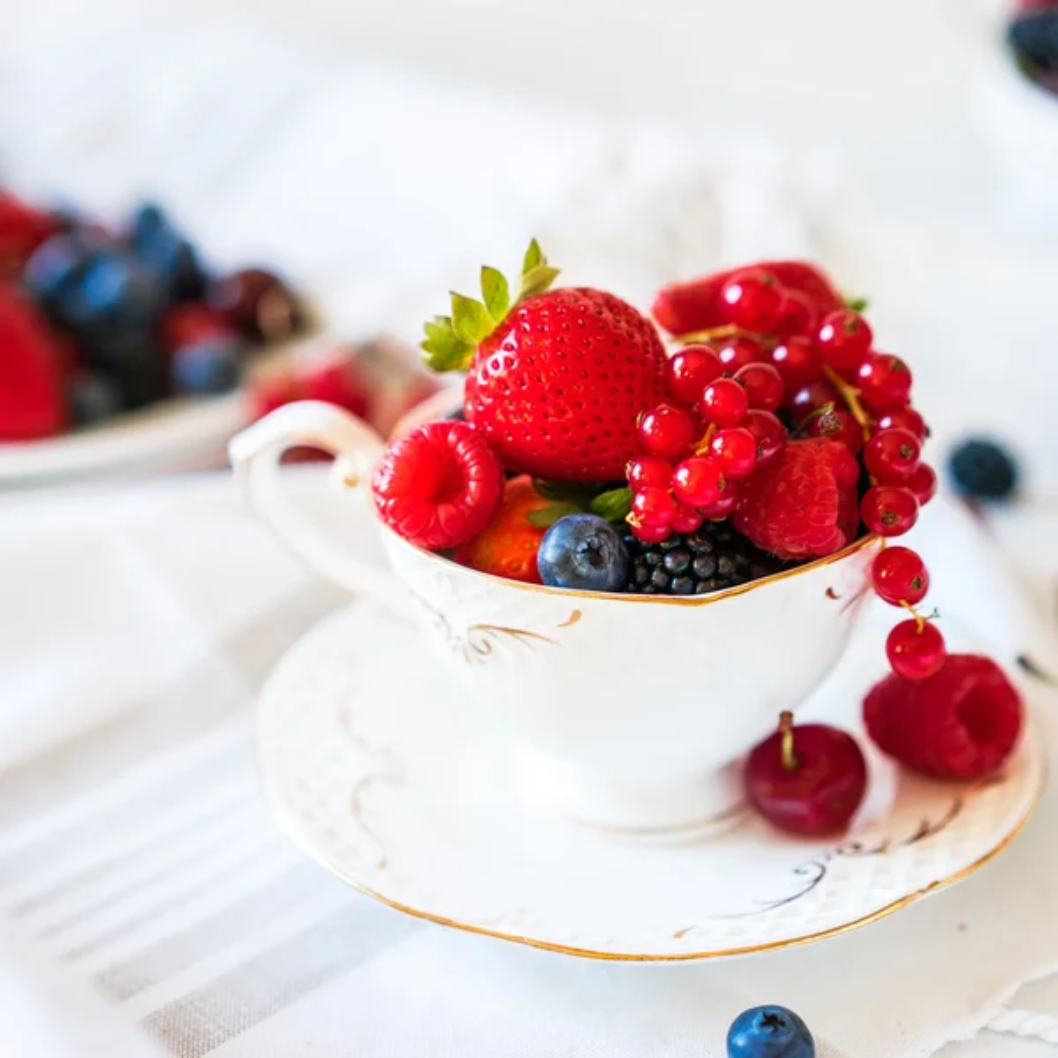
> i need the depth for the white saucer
35.8 centimeters.
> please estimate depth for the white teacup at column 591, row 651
34.1 centimeters.
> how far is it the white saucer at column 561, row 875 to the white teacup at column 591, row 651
4.5 centimeters.
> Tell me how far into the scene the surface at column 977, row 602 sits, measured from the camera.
42.6 centimeters.
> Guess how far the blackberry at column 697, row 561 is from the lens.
33.6 centimeters.
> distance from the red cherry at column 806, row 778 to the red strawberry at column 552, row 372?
8.8 centimeters.
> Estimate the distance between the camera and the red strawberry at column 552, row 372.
34.7 centimeters.
